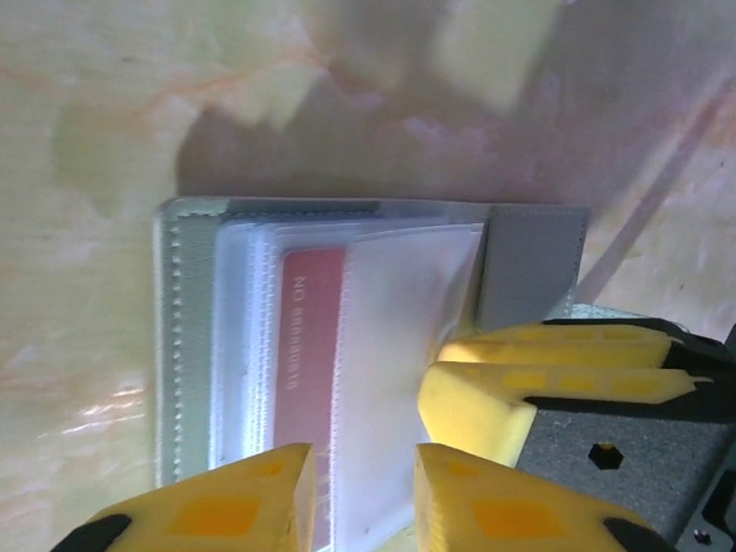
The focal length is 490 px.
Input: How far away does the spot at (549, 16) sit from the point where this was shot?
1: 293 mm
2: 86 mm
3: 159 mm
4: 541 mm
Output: 3
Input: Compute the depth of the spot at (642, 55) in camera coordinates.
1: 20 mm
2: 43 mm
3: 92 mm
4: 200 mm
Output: 4
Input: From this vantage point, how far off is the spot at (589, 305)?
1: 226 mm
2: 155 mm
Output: 1
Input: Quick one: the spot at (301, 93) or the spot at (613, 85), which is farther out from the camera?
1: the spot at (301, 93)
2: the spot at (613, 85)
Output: 2
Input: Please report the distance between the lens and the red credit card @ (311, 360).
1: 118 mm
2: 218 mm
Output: 1
